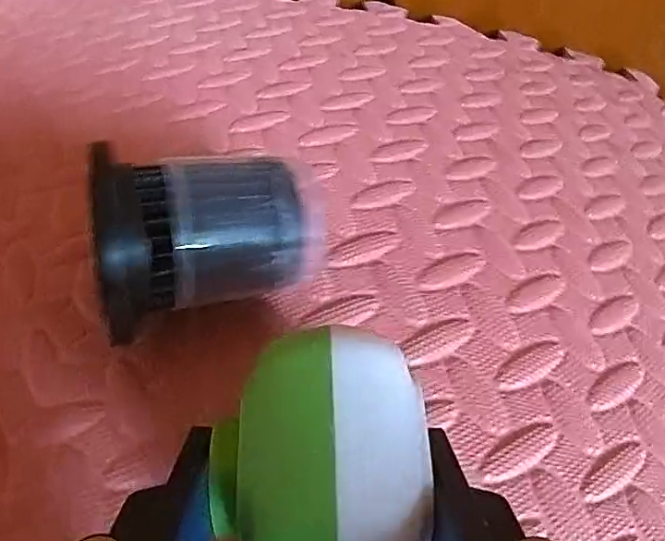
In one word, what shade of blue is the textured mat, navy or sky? Pink
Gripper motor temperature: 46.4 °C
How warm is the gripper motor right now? It's at 46.4 °C.
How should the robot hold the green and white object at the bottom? It should grip it evenly from both sides, firmly enough to stop it slipping but without squeezing too hard.
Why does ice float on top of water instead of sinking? Water expands as it freezes, so ice is less dense than liquid water.
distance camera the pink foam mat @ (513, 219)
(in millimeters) Roughly 216mm
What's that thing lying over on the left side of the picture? It's a dark ribbed cylinder with a wide flat rim at one end and a see-through cover over its body.
